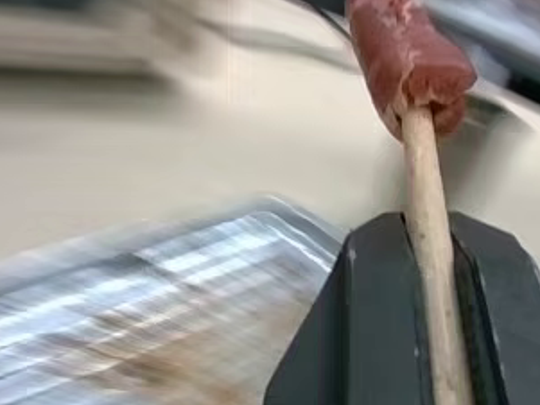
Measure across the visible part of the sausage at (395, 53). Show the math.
Physical span ~ 1.6 cm
Endpoints: (362, 70), (438, 32)
Span in pixels = sqrt((438 - 362)**2 + (70 - 32)**2) = 85 px
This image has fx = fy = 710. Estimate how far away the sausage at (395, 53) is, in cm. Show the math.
Depth = focal length * physical span / span in pixels = 710 * 1.6 / 85 = 13.4 cm
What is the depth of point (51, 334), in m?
0.23
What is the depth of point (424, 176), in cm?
10.2
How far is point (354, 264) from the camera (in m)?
0.08
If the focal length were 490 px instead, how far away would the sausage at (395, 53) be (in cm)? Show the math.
Depth = focal length * physical span / span in pixels = 490 * 1.6 / 85 = 9.2 cm
